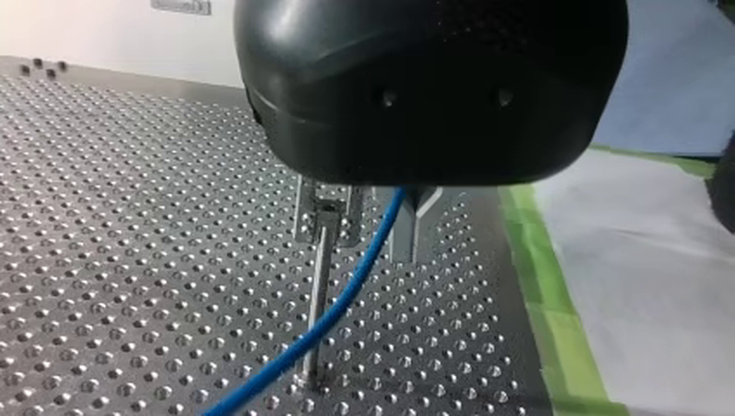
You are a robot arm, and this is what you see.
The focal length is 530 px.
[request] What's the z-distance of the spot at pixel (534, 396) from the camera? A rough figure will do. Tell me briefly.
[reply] Somewhere near 34 cm.
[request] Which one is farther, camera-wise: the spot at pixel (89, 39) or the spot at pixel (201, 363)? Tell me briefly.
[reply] Looks like the spot at pixel (89, 39).
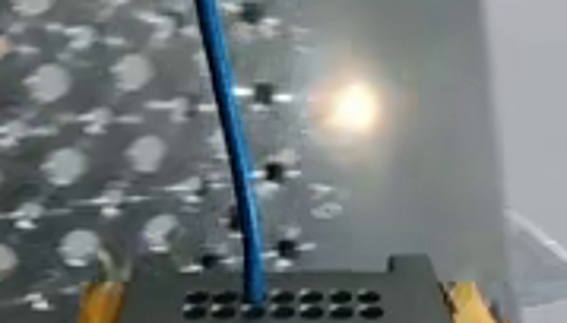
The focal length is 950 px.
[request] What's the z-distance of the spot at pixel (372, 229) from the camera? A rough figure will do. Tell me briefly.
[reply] Somewhere near 25 cm.
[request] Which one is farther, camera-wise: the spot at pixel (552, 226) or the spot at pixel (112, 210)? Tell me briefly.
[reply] Looks like the spot at pixel (552, 226).
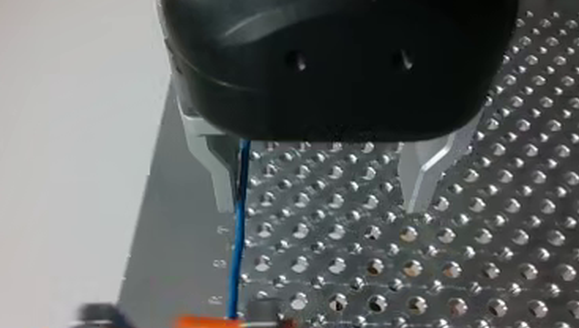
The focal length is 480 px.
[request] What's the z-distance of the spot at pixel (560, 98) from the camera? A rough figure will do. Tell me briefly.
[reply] Somewhere near 32 cm.
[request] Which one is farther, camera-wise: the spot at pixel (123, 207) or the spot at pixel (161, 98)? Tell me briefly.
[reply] Looks like the spot at pixel (161, 98).
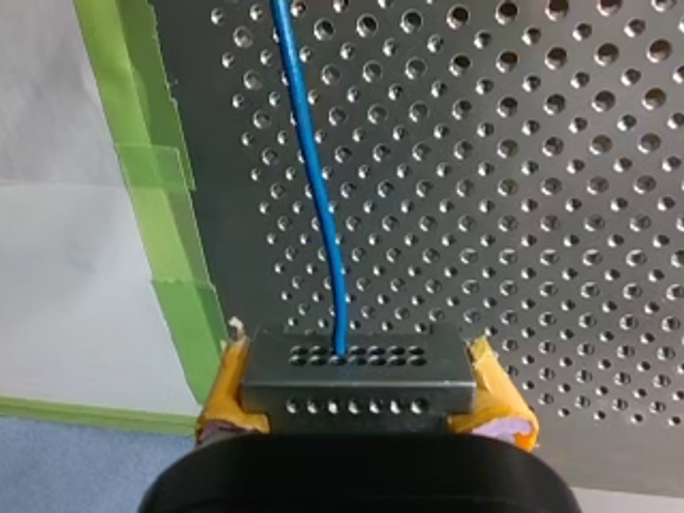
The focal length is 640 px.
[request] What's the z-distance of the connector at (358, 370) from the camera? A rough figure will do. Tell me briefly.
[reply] Somewhere near 11 cm.
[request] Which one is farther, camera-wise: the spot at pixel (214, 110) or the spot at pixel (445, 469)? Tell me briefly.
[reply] Looks like the spot at pixel (214, 110).
